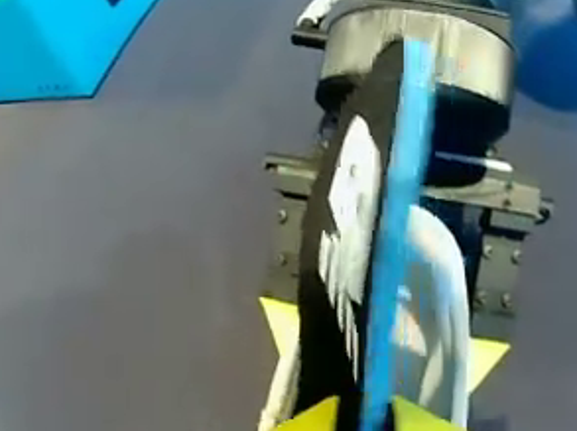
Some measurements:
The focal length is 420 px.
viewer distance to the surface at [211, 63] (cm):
34.2
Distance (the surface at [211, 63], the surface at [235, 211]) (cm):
14.8
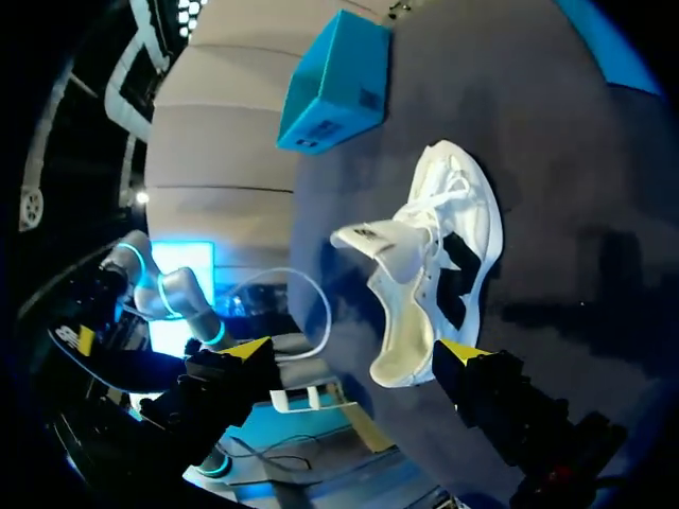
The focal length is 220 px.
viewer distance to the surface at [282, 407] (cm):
176.7
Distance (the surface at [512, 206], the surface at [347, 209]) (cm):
37.1
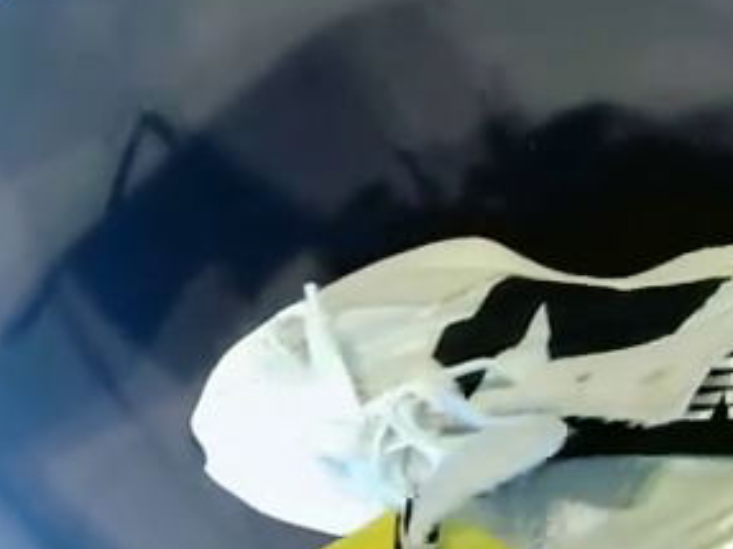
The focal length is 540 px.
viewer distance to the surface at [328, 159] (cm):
23.3
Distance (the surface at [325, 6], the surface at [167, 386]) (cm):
21.0
